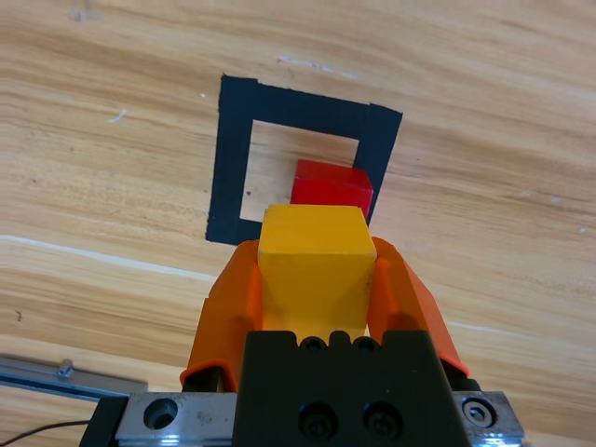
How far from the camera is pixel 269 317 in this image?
13.7 cm

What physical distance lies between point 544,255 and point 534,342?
2.86 inches

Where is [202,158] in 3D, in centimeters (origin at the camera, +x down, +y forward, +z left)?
(-4.4, 22.0, 5.8)

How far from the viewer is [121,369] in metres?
0.296

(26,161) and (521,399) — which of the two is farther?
(521,399)

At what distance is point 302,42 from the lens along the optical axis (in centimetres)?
19.2

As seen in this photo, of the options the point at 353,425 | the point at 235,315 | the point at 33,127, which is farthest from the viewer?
the point at 33,127

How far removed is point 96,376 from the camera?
296 millimetres

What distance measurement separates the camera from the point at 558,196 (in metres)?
0.218

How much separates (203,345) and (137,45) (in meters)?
0.177

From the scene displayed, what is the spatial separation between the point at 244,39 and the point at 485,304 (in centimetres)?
22.9

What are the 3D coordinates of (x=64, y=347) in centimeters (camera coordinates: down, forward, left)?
(9.3, 28.9, 18.7)

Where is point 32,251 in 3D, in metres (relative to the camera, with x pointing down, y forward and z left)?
(0.014, 0.254, 0.187)

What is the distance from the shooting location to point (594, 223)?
0.224 metres

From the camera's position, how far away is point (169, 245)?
24.6 centimetres

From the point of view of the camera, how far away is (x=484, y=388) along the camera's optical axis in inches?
11.23

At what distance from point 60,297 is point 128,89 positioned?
0.540 ft

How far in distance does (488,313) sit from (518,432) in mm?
205

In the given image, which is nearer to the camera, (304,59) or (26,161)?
(304,59)

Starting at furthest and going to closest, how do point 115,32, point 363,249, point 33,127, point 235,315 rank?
point 33,127, point 115,32, point 363,249, point 235,315

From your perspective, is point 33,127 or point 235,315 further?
point 33,127

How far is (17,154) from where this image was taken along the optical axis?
22.5cm

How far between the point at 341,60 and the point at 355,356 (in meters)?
0.167
